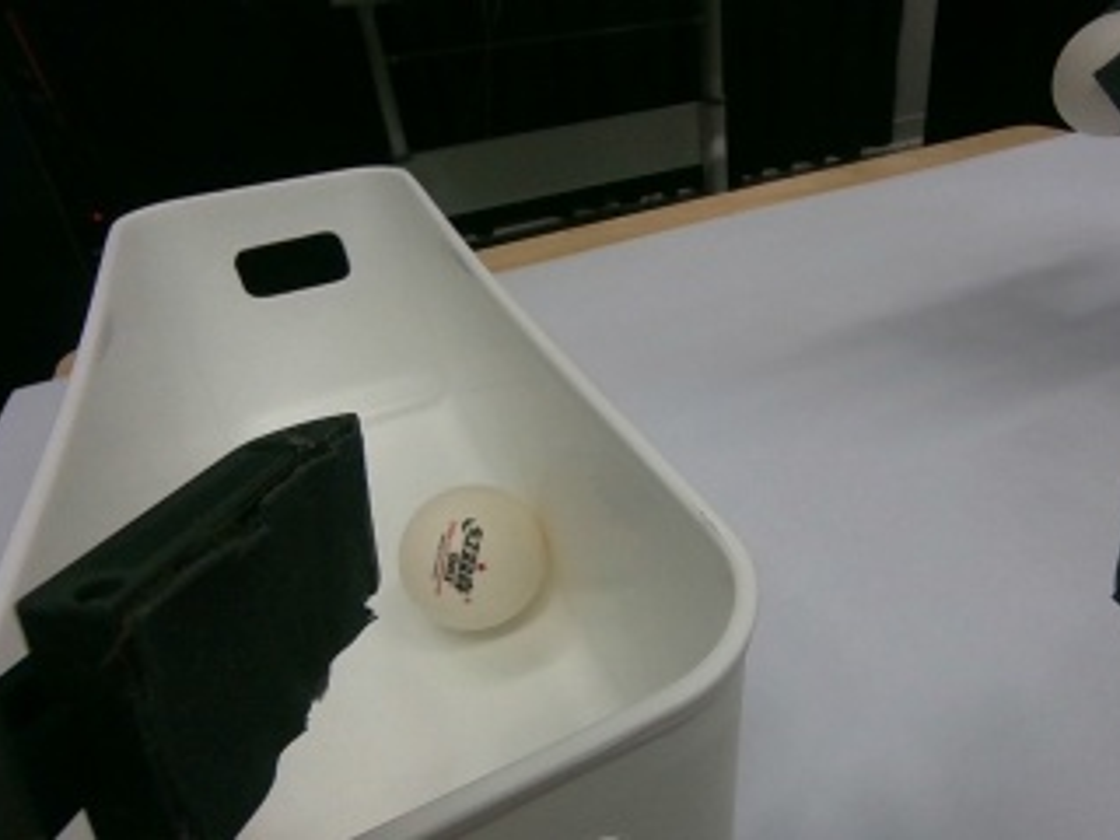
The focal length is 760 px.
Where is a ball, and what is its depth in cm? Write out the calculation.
Location: (470, 558)
Edge pixels: (400, 558), (544, 558)
Apparent span = 544 - 400 = 144 px
Actual span ≈ 3.8 cm
Depth = focal length · actual span / apparent span = 760 · 3.8 / 144 = 20.1 cm
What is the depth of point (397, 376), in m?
0.332
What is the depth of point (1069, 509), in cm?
25.1
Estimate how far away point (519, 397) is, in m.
0.195
